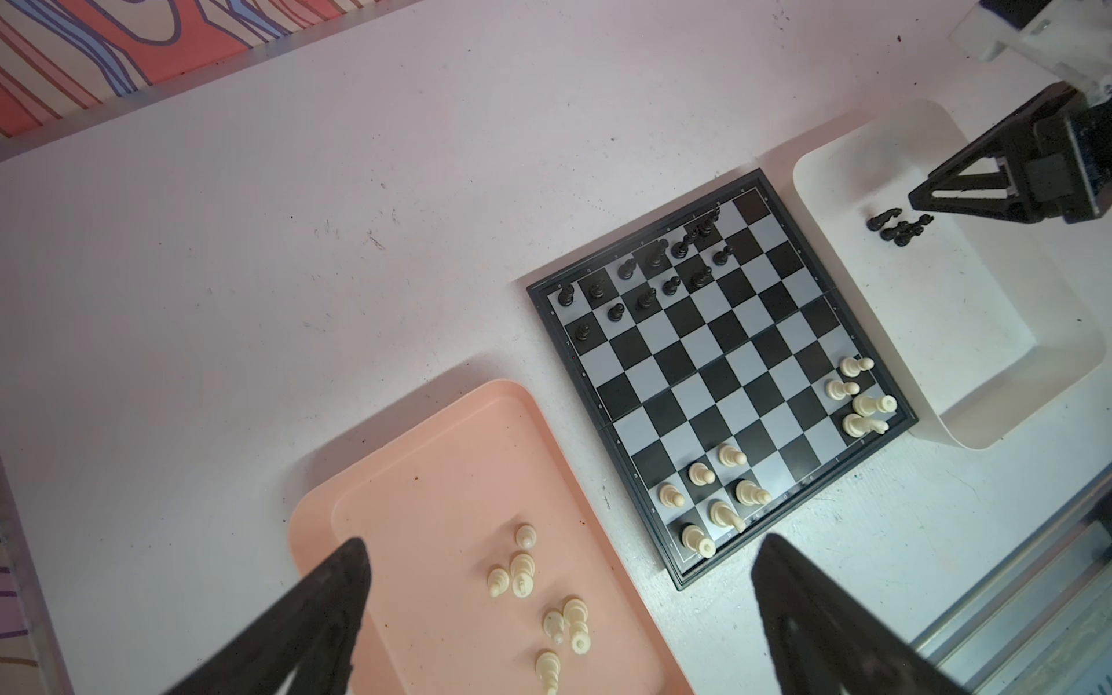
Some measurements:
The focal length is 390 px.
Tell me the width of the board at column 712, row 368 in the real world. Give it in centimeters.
24.5 cm
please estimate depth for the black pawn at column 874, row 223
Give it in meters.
0.379 m
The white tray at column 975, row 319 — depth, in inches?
14.7 in
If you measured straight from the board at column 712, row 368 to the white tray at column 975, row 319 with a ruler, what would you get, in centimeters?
28.1 cm
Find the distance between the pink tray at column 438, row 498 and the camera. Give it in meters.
0.306 m
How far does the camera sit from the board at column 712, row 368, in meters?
0.325 m
